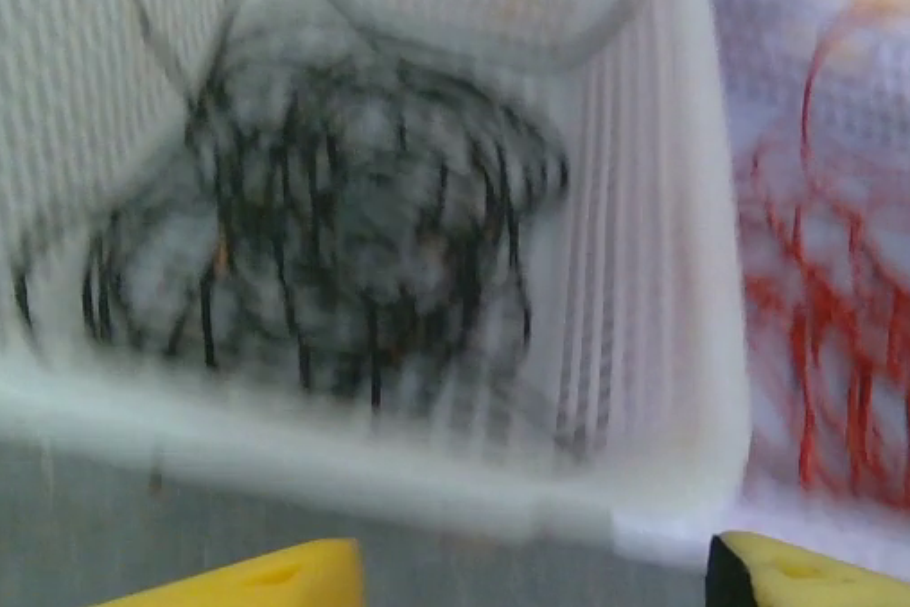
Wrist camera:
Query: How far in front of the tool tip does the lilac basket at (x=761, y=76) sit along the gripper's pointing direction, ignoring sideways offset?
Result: 41 centimetres
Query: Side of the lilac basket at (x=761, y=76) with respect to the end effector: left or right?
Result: right
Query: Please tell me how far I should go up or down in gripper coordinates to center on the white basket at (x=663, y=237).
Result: 2 centimetres down
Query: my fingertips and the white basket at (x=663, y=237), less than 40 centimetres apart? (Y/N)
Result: Y
